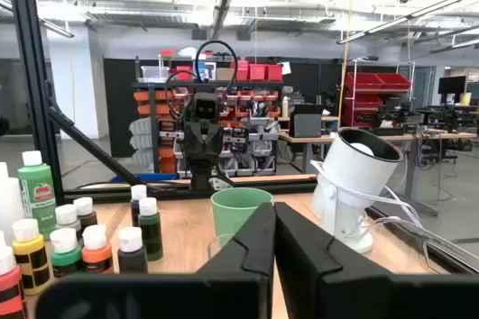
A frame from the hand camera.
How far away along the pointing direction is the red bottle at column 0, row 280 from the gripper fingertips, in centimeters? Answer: 14.5cm
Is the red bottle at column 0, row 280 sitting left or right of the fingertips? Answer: left
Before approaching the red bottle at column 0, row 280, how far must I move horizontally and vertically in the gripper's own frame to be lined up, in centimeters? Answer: 26.5cm left / 16.6cm down
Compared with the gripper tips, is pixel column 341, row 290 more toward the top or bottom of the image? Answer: bottom
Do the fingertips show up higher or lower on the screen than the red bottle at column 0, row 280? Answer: higher
